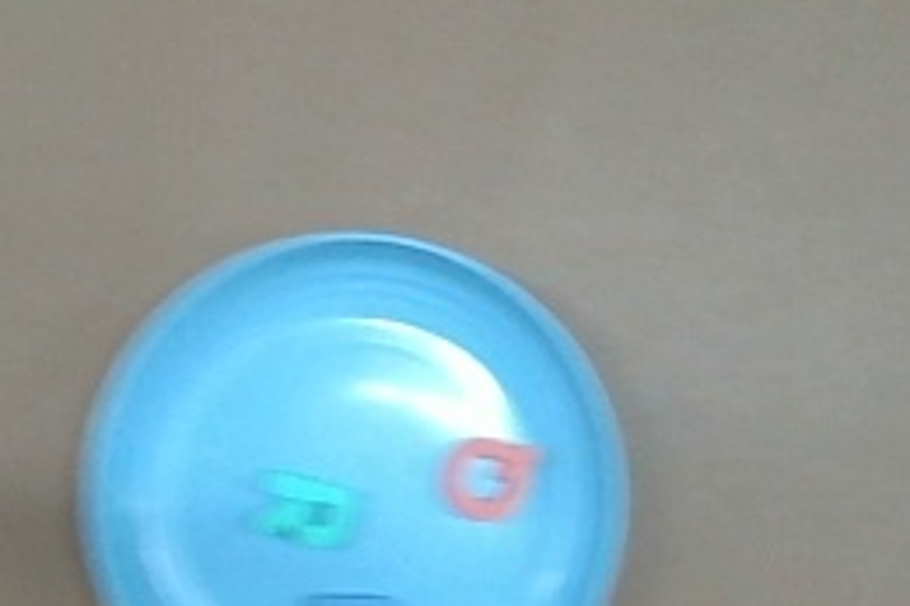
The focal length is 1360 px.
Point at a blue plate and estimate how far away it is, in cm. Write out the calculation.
Location: (351, 457)
Opposite edges: (82, 499), (628, 499)
Apparent size = 628 − 82 = 546 px
Physical size ≈ 20.3 cm
Distance = focal length × physical size / apparent size = 1360 × 20.3 / 546 = 50.6 cm
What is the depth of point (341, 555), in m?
0.521
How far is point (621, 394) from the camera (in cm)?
52.8
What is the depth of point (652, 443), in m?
0.530
